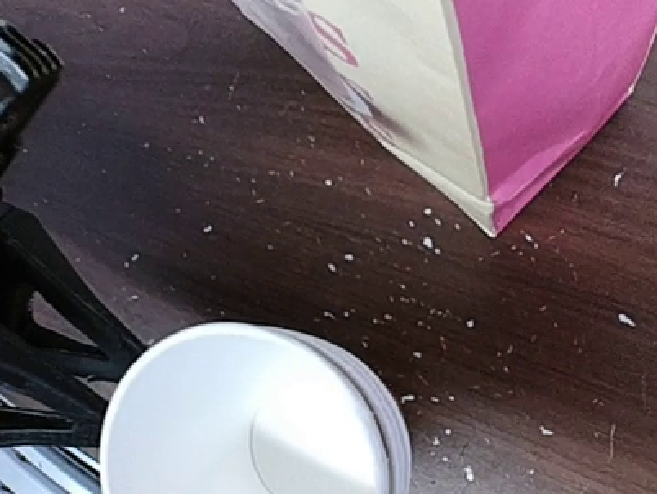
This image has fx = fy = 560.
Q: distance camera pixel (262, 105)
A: Approx. 31.2 cm
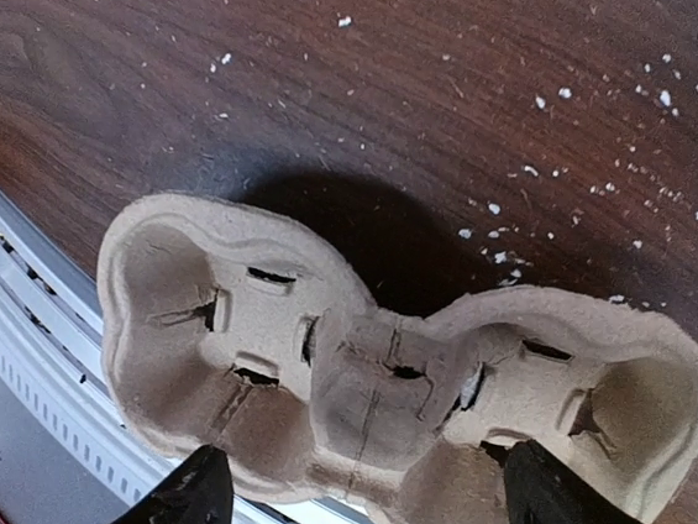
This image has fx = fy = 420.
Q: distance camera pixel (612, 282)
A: Approx. 13.0 cm
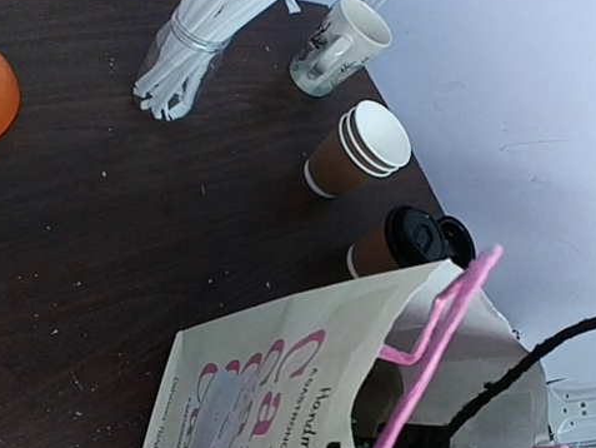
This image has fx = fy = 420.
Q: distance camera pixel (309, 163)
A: Approx. 53.2 cm
